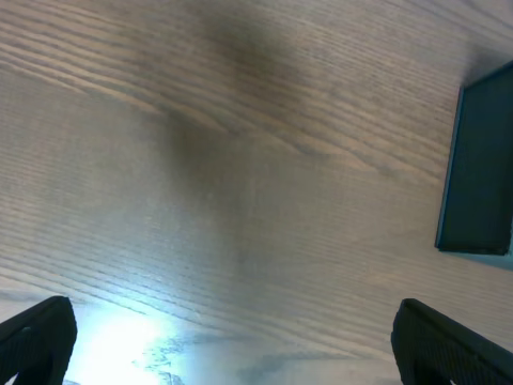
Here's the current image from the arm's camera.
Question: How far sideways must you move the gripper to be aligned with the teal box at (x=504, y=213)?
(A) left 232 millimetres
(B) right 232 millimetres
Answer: (B)

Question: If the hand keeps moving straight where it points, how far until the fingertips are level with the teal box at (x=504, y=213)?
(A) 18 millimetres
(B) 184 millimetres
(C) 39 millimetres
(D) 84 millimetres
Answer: (B)

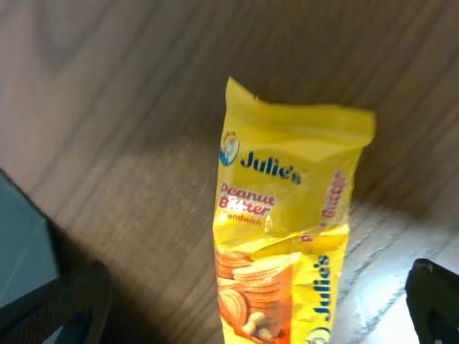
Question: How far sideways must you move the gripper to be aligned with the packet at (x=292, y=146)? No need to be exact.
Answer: Right 13 millimetres

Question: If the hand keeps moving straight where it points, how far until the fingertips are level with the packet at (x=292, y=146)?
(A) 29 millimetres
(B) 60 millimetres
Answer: (A)

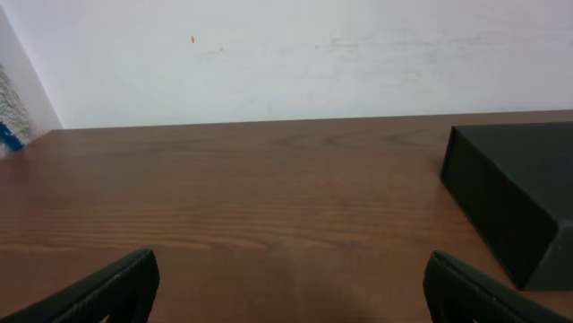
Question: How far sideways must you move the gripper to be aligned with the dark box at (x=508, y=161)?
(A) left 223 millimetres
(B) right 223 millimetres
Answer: (B)

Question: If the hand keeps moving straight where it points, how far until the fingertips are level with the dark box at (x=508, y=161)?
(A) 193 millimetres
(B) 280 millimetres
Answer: (A)

